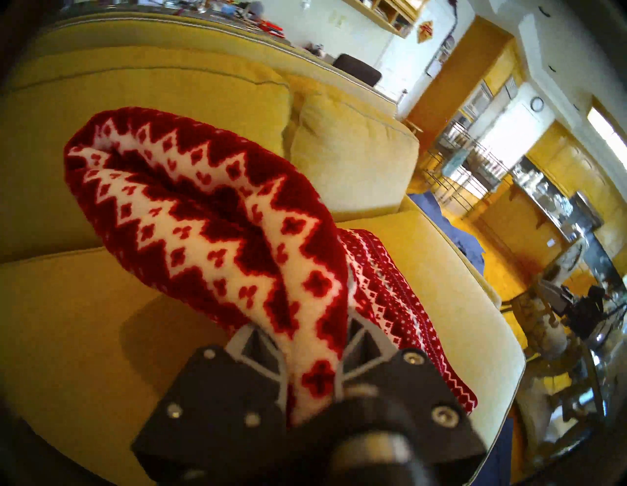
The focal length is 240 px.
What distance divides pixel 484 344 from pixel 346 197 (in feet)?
1.74

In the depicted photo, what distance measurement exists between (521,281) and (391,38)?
3556mm

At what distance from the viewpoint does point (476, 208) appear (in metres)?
3.87

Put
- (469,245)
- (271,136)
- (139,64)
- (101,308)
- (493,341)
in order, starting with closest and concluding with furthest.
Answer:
(101,308) < (139,64) < (271,136) < (493,341) < (469,245)

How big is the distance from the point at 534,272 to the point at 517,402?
8.933ft

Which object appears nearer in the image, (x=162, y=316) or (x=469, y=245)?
(x=162, y=316)

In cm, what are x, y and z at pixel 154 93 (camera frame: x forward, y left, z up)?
(30.0, 23.1, 21.7)

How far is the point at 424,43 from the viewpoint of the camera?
2.43m

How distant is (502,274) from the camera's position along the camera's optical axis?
2772mm

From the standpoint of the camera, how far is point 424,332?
39.0cm

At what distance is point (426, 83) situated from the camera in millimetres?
3030

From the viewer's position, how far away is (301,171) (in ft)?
1.92

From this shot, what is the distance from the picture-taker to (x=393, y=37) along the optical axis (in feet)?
7.19

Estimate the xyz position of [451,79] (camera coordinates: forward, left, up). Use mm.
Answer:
(2855, -1898, 2228)

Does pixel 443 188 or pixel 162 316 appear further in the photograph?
pixel 443 188

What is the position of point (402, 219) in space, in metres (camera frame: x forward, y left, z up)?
(0.780, -0.298, 0.076)

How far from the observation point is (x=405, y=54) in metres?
2.46

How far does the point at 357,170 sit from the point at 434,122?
3.35m

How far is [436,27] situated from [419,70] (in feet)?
1.93

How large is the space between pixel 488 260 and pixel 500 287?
1.500 ft

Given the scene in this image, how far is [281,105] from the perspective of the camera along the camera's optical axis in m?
0.46

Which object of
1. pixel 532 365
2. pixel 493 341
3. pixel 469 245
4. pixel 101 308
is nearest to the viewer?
pixel 101 308

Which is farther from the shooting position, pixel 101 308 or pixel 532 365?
pixel 532 365
